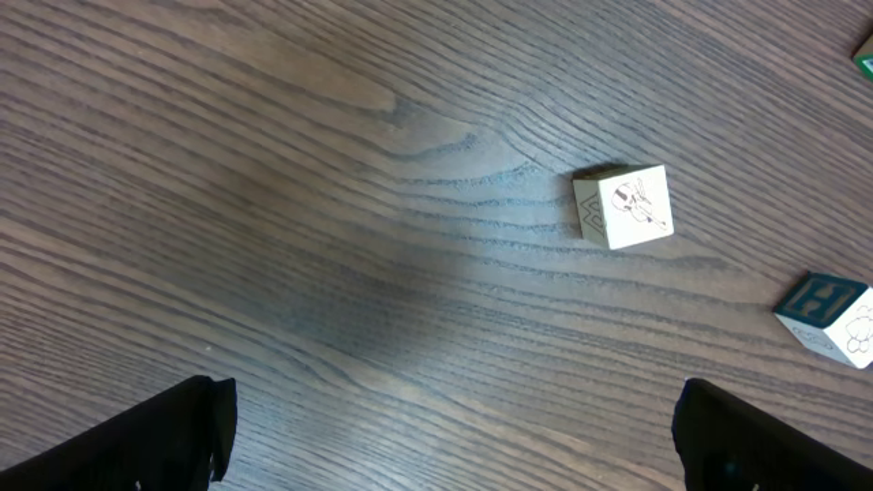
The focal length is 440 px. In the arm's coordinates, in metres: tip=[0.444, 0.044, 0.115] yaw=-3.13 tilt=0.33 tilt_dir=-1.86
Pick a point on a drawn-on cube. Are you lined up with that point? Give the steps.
Drawn-on cube: at (823, 311)
Going straight down, the gripper lands at: (410, 281)
Offset right in the image ≈ 0.201 m
Offset up in the image ≈ -0.012 m
Image right, in the arm's axes = (cos(yaw), sin(yaw)) = (cos(-3.13), sin(-3.13)) = (-1.000, -0.012)
Image up, in the arm's axes = (-sin(yaw), cos(yaw)) = (0.012, -1.000)
Move = offset right × image right + offset up × image up = 0.201 × (-1.000, -0.012) + (-0.012) × (0.012, -1.000) = (-0.201, 0.010) m
New position = tip + move = (0.444, 0.044) + (-0.201, 0.010) = (0.243, 0.054) m
Length of the move = √((-0.201)² + 0.010²) = 0.201 m
Lined up (within 0.02 m)? 0.201 ≥ 0.02, so no
